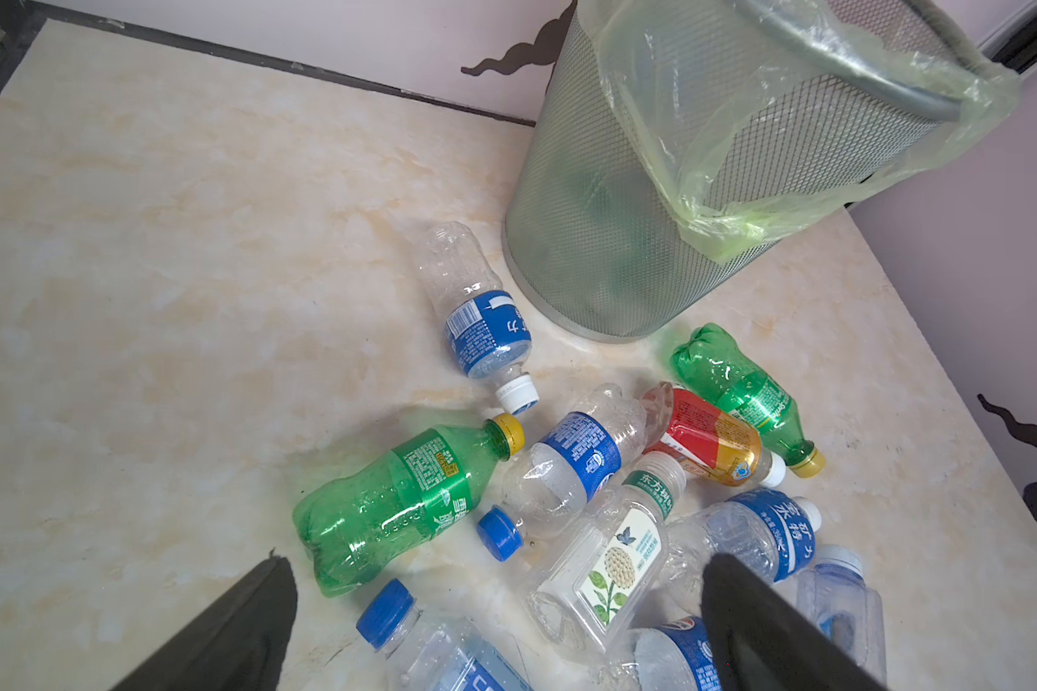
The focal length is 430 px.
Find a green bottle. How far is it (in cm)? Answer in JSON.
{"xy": [397, 497], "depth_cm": 26.6}
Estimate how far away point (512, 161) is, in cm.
53.2
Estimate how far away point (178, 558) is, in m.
0.265
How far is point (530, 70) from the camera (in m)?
0.563
